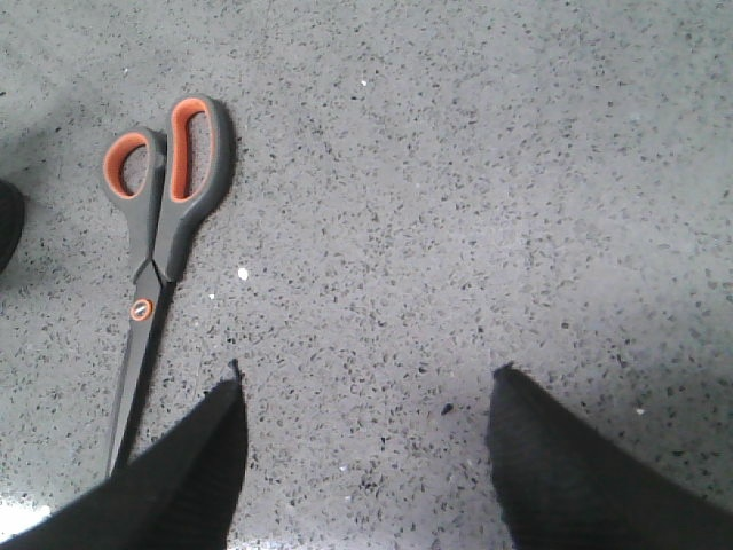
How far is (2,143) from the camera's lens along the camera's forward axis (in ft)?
1.21

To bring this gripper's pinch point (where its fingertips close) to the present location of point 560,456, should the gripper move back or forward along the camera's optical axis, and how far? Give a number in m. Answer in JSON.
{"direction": "back", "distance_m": 0.036}

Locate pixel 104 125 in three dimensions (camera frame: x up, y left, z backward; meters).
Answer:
(0.083, 0.160, -0.341)

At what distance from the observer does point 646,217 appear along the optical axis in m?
0.21

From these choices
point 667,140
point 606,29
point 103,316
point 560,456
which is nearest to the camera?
point 560,456

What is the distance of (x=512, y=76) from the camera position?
10.15 inches

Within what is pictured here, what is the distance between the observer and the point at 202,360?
10.08 inches

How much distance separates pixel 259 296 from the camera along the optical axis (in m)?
0.26

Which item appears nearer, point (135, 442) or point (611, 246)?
point (611, 246)

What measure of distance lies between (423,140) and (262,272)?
9.7cm

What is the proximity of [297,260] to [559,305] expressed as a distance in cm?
11.6

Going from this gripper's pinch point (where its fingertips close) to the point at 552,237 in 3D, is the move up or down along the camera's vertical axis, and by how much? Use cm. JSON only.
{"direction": "up", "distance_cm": 4.2}

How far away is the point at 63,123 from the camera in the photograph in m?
0.35

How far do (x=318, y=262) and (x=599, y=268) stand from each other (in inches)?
4.63

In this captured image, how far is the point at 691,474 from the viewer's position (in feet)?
0.59

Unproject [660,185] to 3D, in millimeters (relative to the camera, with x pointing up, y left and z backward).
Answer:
(30, -111, -217)

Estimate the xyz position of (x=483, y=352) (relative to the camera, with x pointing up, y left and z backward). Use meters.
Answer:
(-0.034, -0.043, -0.215)

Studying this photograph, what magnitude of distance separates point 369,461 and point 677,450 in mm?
106

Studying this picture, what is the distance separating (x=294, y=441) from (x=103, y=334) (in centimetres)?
12.1

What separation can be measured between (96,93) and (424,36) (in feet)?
0.69

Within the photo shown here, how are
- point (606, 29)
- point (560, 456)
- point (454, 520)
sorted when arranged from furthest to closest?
point (606, 29) > point (454, 520) > point (560, 456)

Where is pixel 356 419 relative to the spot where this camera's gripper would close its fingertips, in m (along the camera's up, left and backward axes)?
(-0.030, 0.006, -0.104)

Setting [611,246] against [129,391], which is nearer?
[611,246]

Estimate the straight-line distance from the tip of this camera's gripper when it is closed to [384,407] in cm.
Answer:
10.6

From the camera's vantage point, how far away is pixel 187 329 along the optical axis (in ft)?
0.87

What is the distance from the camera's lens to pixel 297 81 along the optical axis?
0.990 feet

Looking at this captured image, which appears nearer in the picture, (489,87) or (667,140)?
(667,140)
